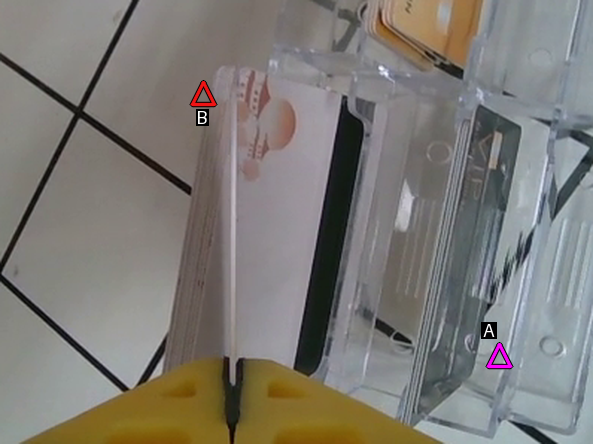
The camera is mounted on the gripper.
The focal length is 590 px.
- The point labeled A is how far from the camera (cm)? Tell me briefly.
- The point labeled A sits 23.2 centimetres from the camera.
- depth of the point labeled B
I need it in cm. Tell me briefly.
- Relative to the camera, the point labeled B sits at a depth of 26.0 centimetres.
